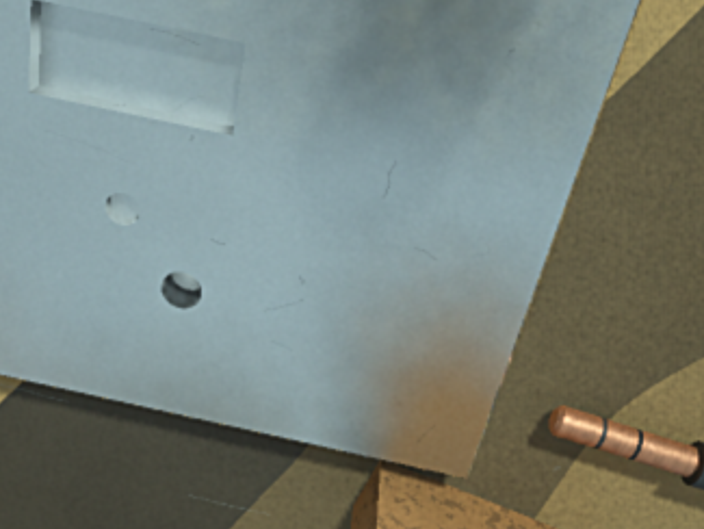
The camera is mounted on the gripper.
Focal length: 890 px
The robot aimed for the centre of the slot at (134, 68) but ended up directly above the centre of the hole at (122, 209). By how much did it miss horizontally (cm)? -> 2.6 centimeters.
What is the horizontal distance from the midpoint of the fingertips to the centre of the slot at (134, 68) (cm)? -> 4.7 centimeters.
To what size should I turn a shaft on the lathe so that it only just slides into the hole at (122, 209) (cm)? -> 0.7 centimeters.
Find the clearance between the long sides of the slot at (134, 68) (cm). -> 1.6 centimeters.
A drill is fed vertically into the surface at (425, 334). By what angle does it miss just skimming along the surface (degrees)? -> 90°.
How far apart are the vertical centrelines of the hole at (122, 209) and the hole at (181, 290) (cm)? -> 1.9 centimeters.
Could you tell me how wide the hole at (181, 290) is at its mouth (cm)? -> 0.8 centimeters.
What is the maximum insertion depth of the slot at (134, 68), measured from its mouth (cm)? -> 0.5 centimeters.
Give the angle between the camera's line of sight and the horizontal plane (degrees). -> 64°.
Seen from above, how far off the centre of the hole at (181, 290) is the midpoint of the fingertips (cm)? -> 3.5 centimeters.
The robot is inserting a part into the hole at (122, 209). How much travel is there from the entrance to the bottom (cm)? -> 0.3 centimeters.
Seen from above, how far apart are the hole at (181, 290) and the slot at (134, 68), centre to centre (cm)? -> 4.3 centimeters.
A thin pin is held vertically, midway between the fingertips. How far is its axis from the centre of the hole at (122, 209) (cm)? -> 4.2 centimeters.
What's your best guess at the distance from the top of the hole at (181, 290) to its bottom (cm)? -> 0.8 centimeters.
